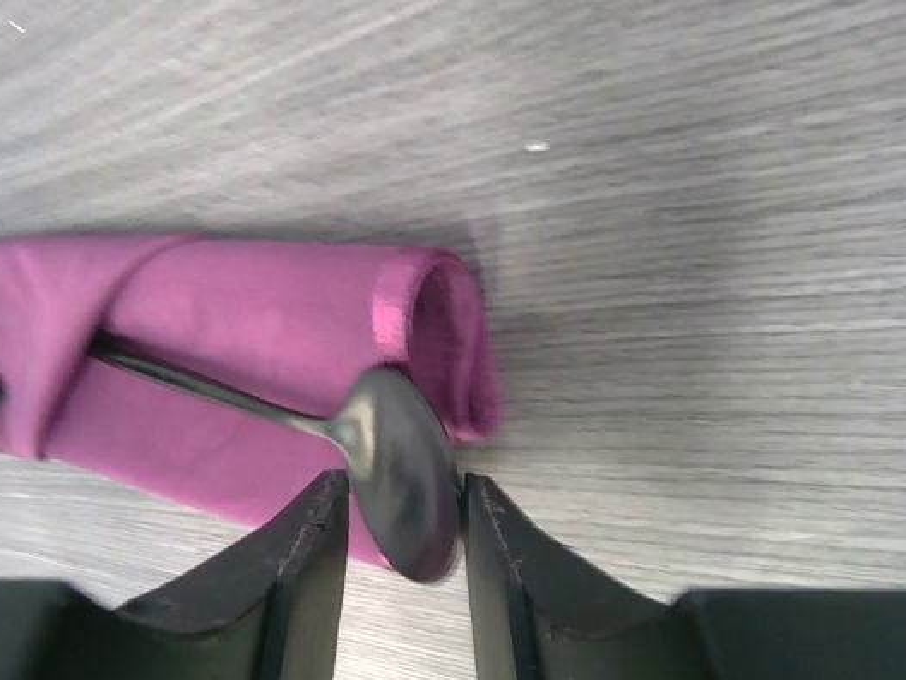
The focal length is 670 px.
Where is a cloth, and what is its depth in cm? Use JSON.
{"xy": [281, 321], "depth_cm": 17.3}
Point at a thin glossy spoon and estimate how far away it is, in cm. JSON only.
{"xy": [391, 441], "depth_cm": 15.0}
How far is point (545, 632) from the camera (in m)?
0.063
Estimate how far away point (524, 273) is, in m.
0.150
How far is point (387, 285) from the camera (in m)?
0.152
